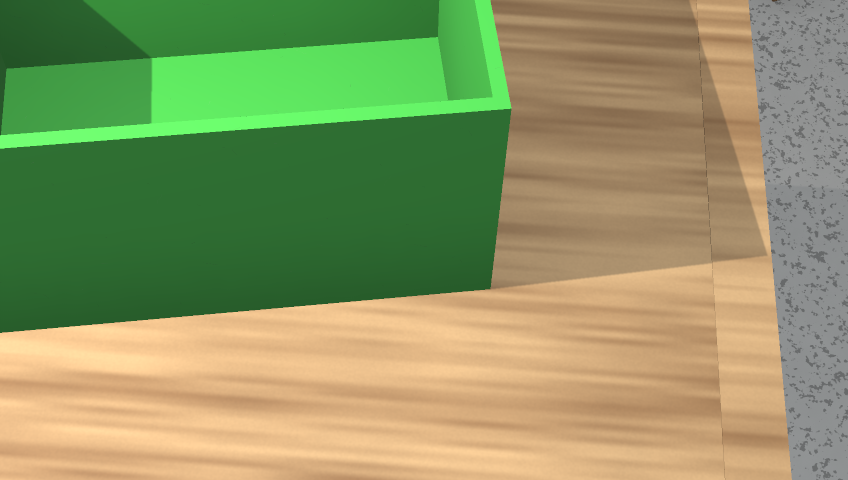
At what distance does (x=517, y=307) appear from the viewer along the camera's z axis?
0.328 m

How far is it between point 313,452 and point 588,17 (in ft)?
0.524

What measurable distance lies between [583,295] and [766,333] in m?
0.047

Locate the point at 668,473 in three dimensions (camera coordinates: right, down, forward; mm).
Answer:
(58, 55, 304)

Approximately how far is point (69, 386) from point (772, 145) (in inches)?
55.04

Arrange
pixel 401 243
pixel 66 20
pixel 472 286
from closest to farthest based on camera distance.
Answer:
1. pixel 401 243
2. pixel 472 286
3. pixel 66 20

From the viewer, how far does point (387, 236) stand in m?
0.305

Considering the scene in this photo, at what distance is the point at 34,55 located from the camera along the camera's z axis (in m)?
0.362

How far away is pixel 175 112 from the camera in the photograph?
0.358 m

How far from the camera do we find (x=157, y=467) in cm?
30.2

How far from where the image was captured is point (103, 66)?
366 millimetres

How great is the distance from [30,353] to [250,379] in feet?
0.181

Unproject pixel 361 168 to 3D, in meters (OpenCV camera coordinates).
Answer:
(-0.014, -0.016, 0.282)

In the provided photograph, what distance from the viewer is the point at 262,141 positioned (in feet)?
0.886

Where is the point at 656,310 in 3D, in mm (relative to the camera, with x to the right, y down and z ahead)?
(59, 18, 329)

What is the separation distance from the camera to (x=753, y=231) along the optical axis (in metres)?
0.342

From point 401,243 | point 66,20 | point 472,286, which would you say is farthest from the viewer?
point 66,20

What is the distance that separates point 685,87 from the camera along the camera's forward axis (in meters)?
0.370

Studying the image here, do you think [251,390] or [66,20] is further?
[66,20]

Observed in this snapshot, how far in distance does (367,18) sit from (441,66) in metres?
0.025

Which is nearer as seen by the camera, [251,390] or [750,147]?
[251,390]

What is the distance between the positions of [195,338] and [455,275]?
67mm
